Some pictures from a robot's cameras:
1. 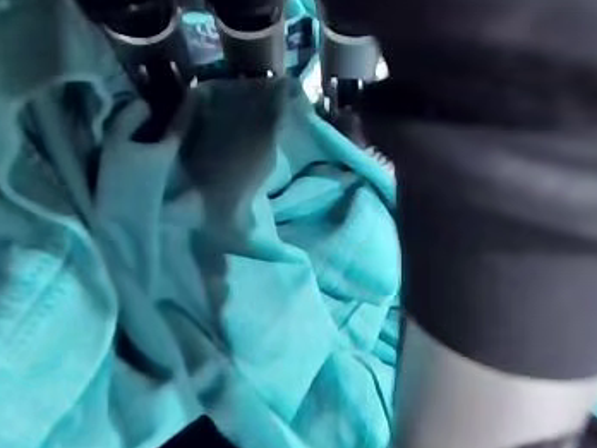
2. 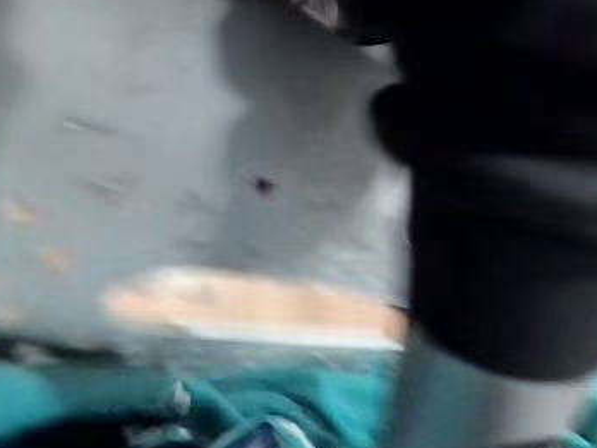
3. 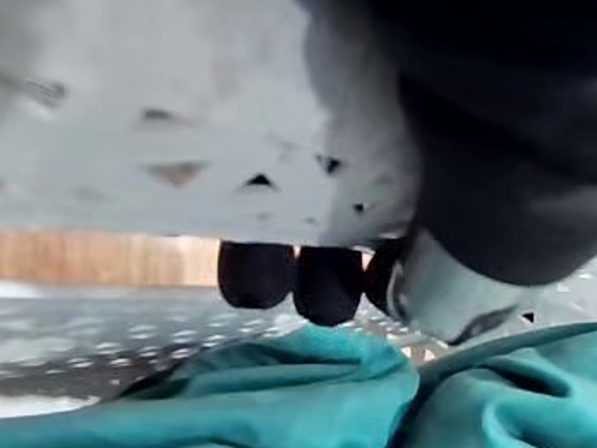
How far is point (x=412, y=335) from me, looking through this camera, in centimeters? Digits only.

18.0

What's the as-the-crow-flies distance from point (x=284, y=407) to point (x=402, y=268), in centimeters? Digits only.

7.2

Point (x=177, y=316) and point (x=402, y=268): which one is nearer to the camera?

point (x=402, y=268)

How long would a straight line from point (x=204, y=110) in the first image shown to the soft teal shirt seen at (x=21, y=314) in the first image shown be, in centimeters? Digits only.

7.1

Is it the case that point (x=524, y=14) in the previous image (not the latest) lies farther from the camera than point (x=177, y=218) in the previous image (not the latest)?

Nope

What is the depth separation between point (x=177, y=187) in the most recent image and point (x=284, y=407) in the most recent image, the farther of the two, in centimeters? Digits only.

6.9

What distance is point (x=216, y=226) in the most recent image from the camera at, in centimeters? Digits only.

8.3

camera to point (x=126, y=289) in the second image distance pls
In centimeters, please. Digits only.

10.4

